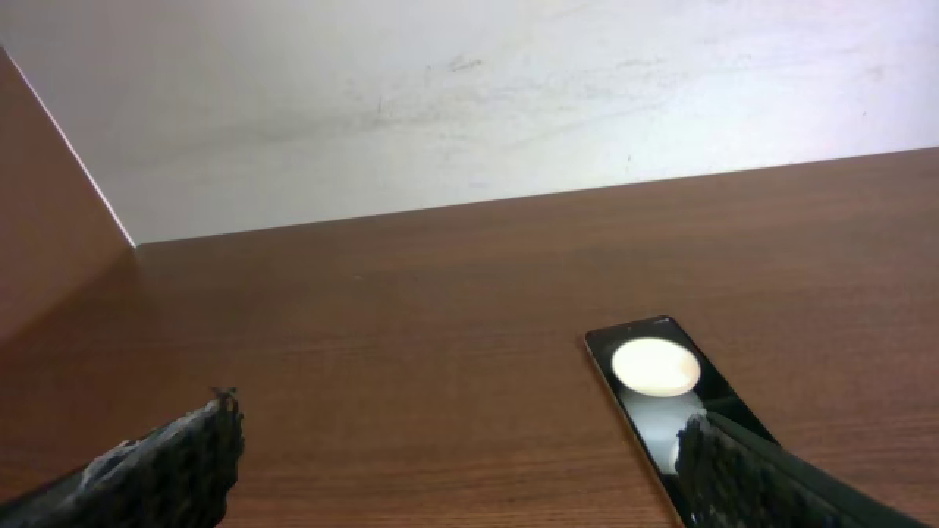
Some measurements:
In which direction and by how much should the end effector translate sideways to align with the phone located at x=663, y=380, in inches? Roughly 5.1 in right.
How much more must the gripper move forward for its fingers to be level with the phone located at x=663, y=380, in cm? 18.2 cm or so.
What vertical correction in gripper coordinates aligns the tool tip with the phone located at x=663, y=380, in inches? It's 5.4 in down in the gripper's frame.
